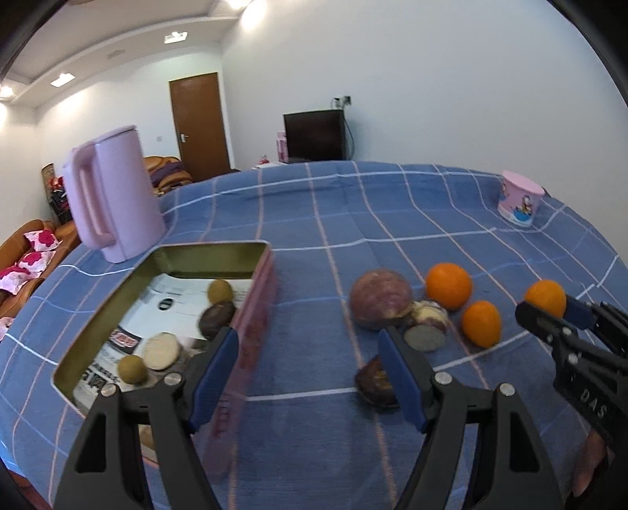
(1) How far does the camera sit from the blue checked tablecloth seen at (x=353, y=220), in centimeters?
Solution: Roughly 34.8 centimeters
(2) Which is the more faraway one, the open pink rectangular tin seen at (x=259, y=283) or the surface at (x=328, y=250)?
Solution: The surface at (x=328, y=250)
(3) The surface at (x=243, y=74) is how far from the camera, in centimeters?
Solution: Roughly 243.7 centimeters
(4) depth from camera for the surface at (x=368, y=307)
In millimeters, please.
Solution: Roughly 165 millimeters
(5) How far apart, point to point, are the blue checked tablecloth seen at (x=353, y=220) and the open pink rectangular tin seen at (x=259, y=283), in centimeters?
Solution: Roughly 21.5 centimeters
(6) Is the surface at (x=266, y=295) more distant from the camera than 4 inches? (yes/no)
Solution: Yes
